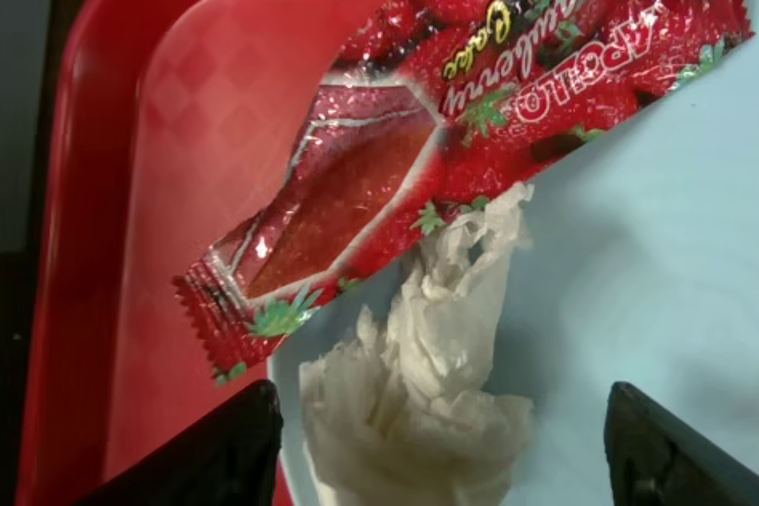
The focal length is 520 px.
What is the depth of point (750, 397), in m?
0.111
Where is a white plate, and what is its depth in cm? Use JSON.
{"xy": [737, 276], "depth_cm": 11.2}
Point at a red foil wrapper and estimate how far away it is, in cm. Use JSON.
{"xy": [551, 26], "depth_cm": 10.3}
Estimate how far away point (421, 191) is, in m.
0.105
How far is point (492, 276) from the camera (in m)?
0.107
